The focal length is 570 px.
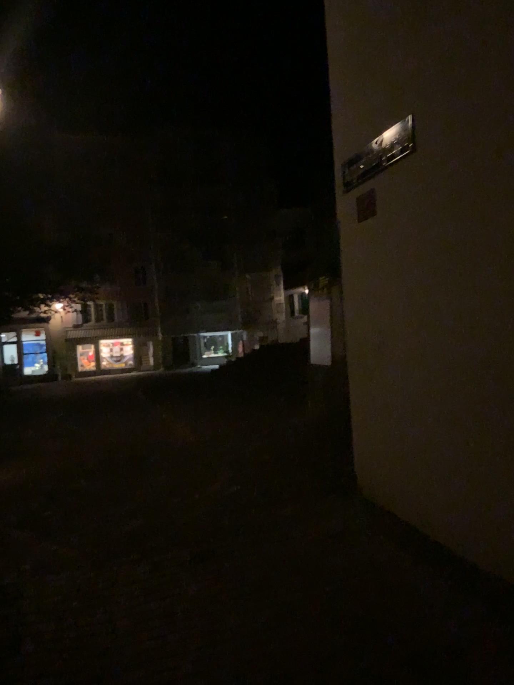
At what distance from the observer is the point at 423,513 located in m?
3.37

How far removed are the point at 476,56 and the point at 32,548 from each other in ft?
13.2

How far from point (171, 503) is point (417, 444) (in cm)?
232

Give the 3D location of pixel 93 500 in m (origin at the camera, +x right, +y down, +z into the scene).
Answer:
(-1.41, 1.44, 4.97)

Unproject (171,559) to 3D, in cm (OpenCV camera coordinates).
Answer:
(-54, 144, 369)

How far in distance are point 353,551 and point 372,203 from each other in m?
2.20

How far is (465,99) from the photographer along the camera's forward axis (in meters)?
2.75

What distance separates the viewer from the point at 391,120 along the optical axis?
3395 millimetres

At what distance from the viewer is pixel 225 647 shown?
2693 millimetres

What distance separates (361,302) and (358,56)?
161cm

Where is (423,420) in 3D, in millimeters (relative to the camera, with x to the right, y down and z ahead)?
(965, 491, 3309)

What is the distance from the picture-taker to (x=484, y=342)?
9.11ft

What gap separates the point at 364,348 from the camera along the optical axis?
3.90 meters

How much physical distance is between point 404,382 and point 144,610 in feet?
6.42

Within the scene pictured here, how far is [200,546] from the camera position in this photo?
3863 millimetres

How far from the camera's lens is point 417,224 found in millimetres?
3223

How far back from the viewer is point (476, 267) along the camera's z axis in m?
2.79
